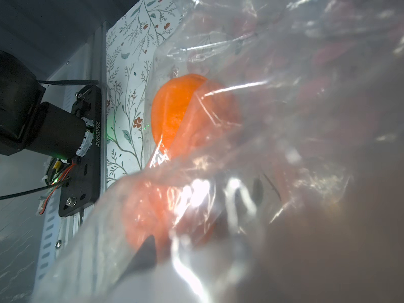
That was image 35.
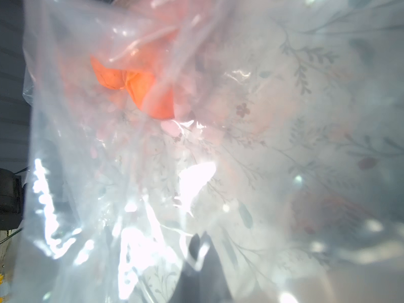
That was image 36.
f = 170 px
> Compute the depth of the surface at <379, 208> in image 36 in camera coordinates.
113 millimeters
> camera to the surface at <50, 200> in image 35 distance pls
253 millimeters
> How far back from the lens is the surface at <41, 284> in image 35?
202 millimeters
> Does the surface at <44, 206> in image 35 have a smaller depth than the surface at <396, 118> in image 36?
no
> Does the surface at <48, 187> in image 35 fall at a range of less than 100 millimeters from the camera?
no
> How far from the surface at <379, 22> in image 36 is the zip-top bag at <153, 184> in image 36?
260 millimeters
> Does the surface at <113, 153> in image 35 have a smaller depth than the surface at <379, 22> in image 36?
no
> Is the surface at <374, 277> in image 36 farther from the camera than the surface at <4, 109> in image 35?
no
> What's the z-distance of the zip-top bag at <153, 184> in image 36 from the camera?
232 millimeters
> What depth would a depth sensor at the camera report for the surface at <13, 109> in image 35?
165 millimeters
